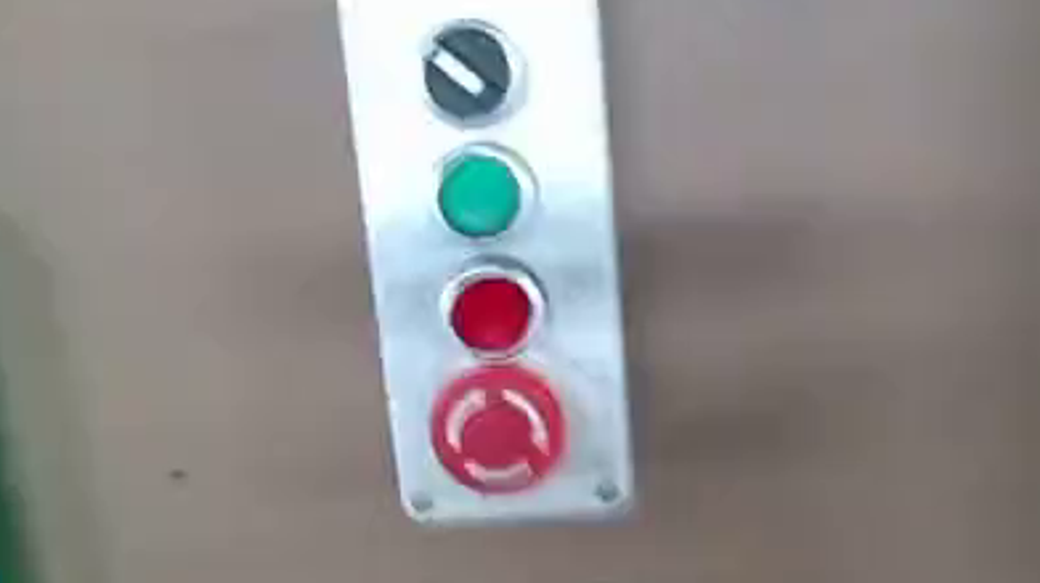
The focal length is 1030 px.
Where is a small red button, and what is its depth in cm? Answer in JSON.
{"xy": [494, 316], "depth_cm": 29.0}
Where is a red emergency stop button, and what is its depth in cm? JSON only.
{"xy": [500, 430], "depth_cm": 29.0}
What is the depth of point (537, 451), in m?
0.29
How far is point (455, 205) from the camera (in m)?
0.28
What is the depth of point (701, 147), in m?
0.35
